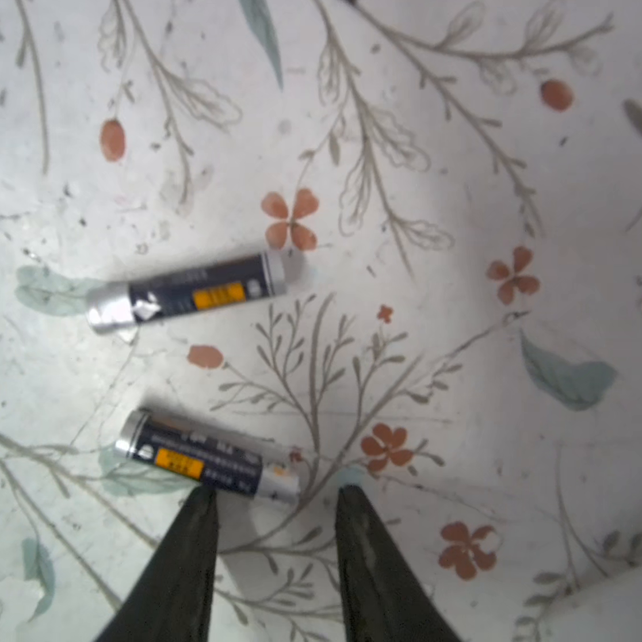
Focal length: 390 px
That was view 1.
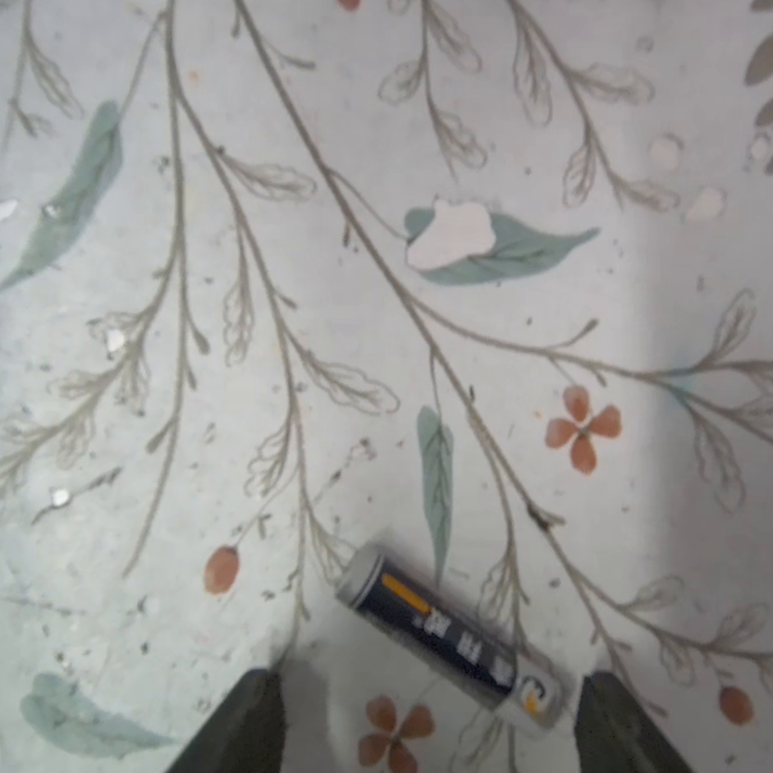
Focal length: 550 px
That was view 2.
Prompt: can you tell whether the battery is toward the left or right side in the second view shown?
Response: Right.

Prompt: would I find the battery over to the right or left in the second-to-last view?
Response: Left.

